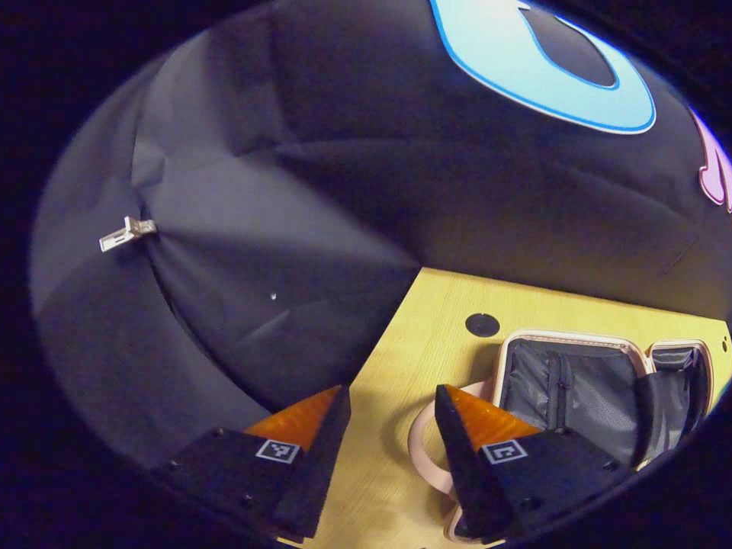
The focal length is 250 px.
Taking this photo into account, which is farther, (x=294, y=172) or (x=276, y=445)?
(x=294, y=172)

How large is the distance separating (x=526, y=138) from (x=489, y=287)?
0.306m

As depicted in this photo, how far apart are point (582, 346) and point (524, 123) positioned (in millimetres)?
311

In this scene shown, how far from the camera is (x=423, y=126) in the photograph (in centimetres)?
23.9

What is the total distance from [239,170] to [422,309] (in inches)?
15.84

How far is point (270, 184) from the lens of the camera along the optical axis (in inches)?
14.13

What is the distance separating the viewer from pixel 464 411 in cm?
9.9

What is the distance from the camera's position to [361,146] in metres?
0.294

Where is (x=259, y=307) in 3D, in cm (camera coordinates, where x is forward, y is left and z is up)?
(44.5, 20.8, -7.1)

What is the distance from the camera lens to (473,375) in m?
0.267

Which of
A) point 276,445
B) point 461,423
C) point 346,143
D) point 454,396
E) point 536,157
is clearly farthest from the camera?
point 346,143

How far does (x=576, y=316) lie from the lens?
30.9 centimetres

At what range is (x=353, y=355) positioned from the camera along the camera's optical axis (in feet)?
1.485

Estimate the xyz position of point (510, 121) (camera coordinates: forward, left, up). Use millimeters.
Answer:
(185, -149, 194)

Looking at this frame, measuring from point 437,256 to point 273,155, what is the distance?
34.3 centimetres

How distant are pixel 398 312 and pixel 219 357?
0.361m

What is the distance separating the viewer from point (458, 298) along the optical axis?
0.404m

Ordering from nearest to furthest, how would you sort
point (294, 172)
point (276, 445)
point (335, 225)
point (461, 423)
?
1. point (276, 445)
2. point (461, 423)
3. point (294, 172)
4. point (335, 225)

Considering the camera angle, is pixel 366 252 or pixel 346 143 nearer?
pixel 346 143

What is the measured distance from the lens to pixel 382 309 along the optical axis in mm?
513

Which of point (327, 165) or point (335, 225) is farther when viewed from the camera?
point (335, 225)

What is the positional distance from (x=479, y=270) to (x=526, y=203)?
17.7 cm

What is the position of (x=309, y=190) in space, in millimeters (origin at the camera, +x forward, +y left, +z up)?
(375, 94, 154)
